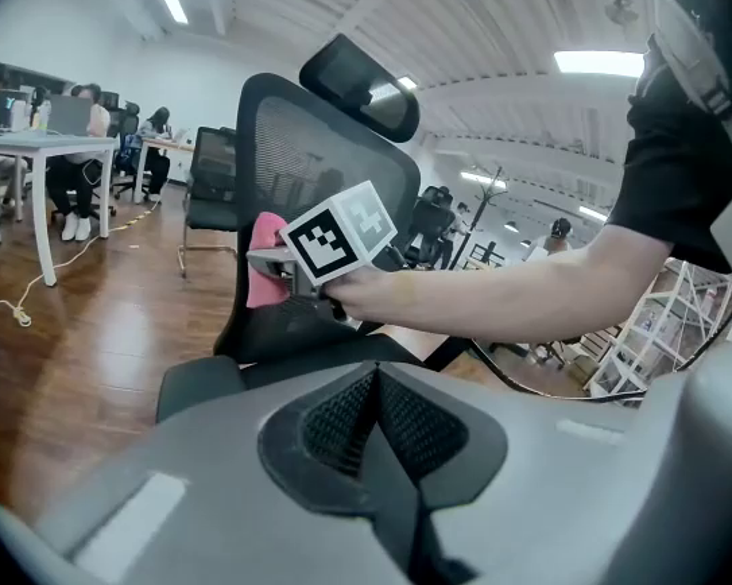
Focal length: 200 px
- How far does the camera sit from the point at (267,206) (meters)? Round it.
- 0.30m
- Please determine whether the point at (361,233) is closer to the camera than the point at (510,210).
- Yes
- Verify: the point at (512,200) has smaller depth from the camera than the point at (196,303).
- No
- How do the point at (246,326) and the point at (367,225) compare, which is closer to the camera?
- The point at (367,225)
